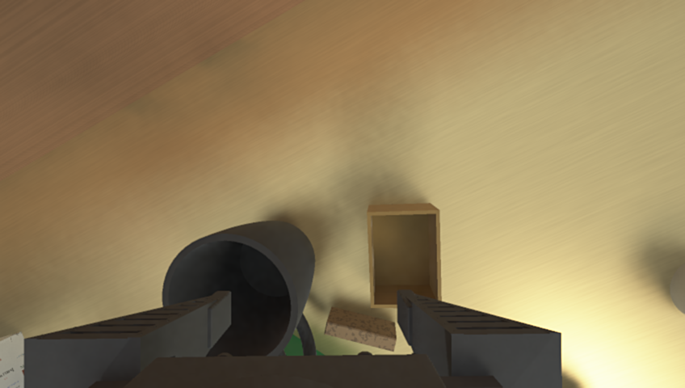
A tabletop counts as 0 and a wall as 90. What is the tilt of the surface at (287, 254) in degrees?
88 deg
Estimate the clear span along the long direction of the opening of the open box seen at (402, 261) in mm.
64 mm
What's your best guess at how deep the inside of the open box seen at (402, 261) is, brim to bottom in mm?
37 mm
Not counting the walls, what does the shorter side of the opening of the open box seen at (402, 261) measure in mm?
44 mm
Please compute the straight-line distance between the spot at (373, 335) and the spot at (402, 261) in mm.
60 mm
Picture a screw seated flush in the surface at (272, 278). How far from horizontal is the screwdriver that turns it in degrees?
90 deg
